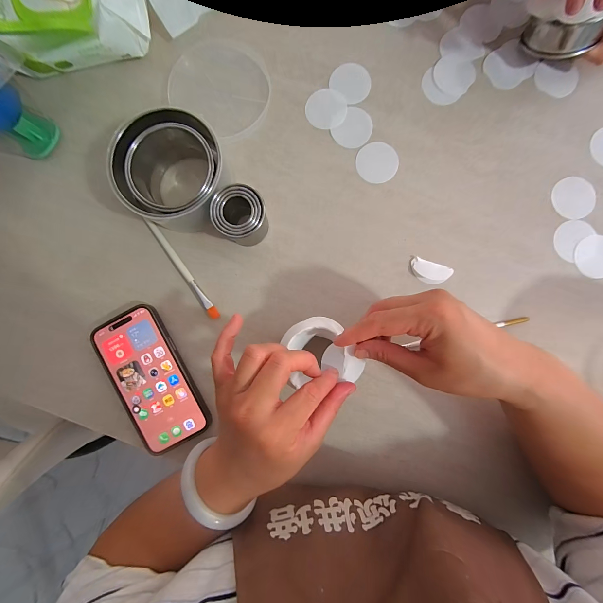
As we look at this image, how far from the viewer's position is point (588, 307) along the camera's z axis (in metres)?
0.315

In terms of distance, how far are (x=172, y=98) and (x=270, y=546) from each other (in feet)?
1.537

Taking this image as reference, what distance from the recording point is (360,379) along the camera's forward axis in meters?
0.319

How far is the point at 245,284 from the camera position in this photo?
325 mm

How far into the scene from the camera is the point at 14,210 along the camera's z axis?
0.337 meters

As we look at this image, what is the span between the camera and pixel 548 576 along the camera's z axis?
0.691 feet

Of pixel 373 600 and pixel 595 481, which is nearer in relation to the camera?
pixel 373 600

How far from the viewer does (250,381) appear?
8.48 inches

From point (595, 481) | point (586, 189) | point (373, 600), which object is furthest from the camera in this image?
point (586, 189)

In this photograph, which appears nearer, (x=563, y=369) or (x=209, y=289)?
(x=563, y=369)

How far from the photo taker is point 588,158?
0.320 metres

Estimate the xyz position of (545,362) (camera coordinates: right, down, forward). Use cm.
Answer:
(18.3, 4.5, 20.6)

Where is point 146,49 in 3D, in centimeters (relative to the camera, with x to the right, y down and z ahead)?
(-18.5, -30.1, 33.0)

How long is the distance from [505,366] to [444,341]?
0.048 meters

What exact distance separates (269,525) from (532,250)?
1.304 ft

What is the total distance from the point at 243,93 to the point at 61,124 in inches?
8.66

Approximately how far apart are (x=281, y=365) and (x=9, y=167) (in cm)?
40.4

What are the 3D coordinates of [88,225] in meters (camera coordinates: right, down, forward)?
(-0.259, -0.093, 0.337)

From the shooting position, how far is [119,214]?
335 mm

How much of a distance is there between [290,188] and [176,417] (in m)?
0.296

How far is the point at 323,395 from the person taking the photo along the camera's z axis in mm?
227

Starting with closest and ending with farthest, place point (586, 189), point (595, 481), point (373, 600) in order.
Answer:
point (373, 600), point (595, 481), point (586, 189)
